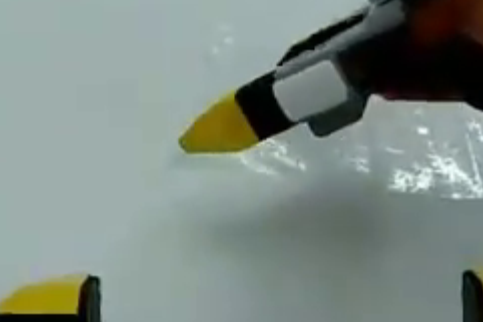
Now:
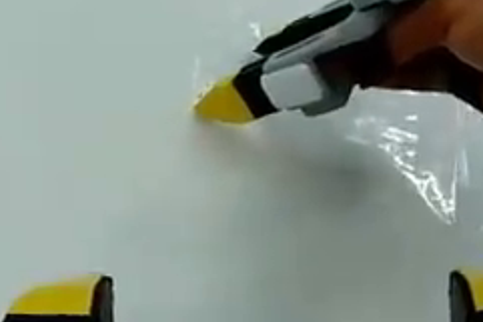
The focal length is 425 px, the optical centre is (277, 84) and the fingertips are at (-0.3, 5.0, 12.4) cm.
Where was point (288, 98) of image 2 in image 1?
[303, 105]
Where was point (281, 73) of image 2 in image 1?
[299, 75]
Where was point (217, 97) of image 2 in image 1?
[216, 115]
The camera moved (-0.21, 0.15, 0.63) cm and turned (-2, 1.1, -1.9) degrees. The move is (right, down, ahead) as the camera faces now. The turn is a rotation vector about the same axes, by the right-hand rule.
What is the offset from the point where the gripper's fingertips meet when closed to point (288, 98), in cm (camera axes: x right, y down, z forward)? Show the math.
In image 1: (303, 105)
Lens distortion: small
Corrected for the turn = (303, 105) rotated by (2, -1.1, 1.9) degrees = (294, 91)
Parallax in y = 91 - 98 = -7 px, too small to triangulate
Depth by eye ~ 20.6 cm
Right of the camera = (x - centre x) * depth / focal length = (288 - 277) * 20.6 / 425 = 0.5 cm
Down from the camera = (y - centre y) * depth / focal length = (98 - 84) * 20.6 / 425 = 0.7 cm
From the fingertips = (right, down, depth) - fingertips = (0.5, 0.7, 20.6) - (-0.3, 5.0, 12.4) = (0.8, -4.3, 8.2) cm
Would closing now pinch that exact spot? no
